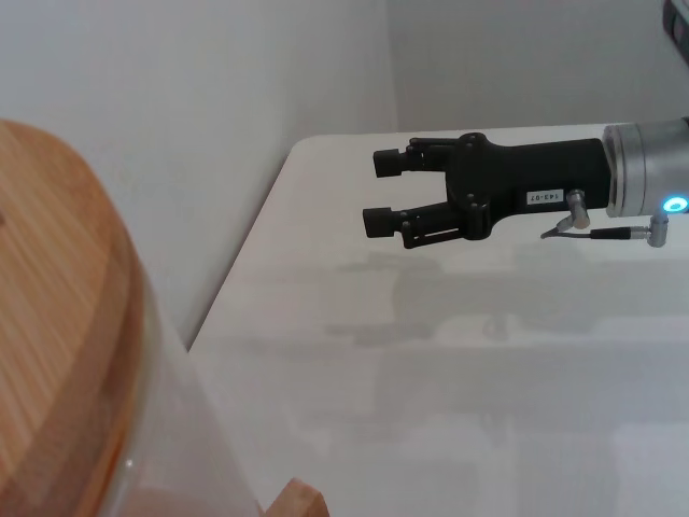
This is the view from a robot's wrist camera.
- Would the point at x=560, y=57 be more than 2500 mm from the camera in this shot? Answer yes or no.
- no
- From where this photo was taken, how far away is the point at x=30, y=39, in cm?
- around 35.9 cm
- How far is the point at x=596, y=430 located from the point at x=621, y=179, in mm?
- around 155 mm
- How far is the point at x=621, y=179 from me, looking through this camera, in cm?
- around 36.8 cm
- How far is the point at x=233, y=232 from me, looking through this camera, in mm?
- around 609 mm
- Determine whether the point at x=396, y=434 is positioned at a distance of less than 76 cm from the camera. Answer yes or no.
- yes
